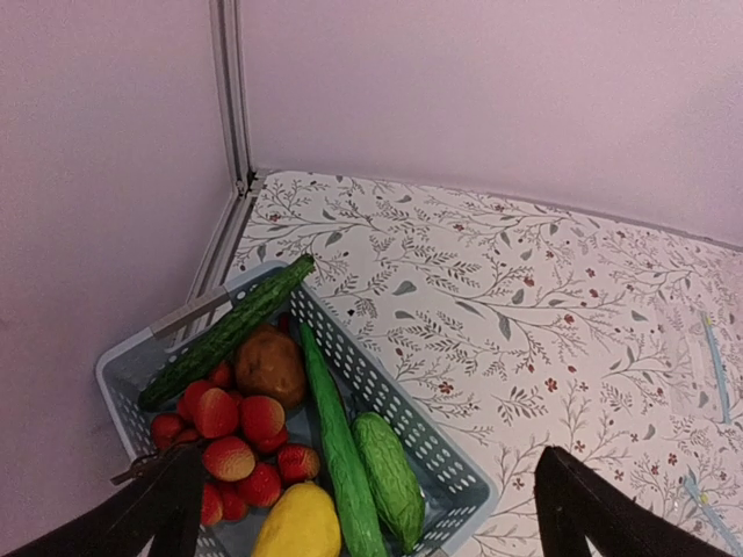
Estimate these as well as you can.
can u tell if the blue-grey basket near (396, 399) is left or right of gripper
right

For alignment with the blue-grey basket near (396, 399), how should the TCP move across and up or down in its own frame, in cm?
right by 2.3 cm, down by 14.1 cm

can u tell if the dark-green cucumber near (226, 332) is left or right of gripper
left

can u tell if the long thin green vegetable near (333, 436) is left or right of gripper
left

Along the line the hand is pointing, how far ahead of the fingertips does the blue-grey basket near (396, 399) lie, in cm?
17.6 cm

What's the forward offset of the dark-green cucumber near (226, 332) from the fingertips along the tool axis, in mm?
214 mm

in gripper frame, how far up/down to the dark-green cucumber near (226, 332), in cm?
down by 10.2 cm

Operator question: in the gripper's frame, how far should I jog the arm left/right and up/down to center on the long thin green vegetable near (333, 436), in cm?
left by 2.9 cm, down by 16.6 cm

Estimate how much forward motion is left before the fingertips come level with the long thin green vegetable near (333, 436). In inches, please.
6.1 in

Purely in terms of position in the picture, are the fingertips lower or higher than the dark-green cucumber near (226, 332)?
lower

